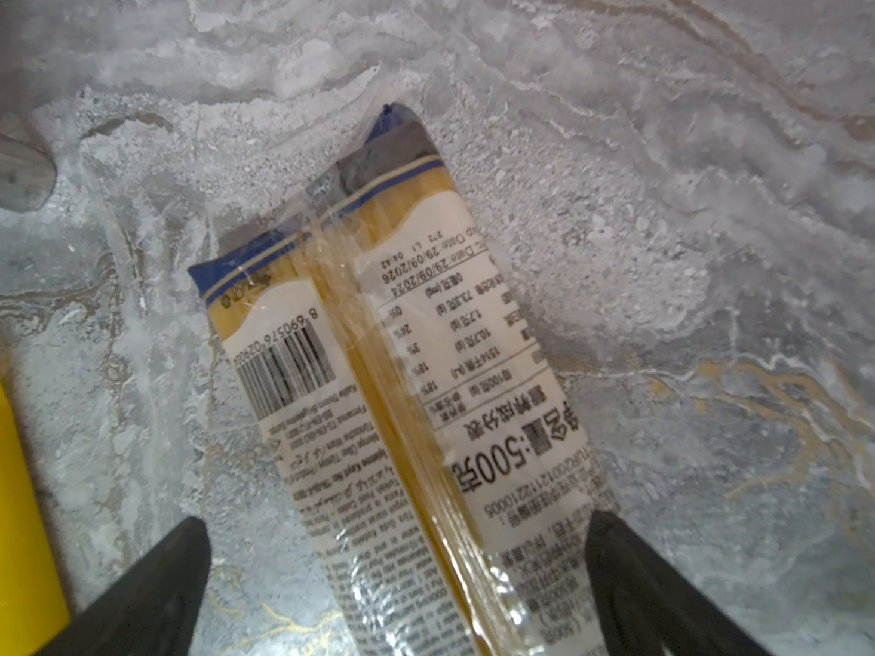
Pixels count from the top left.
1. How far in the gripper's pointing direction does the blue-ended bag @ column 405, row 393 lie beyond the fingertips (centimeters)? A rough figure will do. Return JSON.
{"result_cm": 3}
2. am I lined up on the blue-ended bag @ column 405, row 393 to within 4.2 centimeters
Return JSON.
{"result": true}
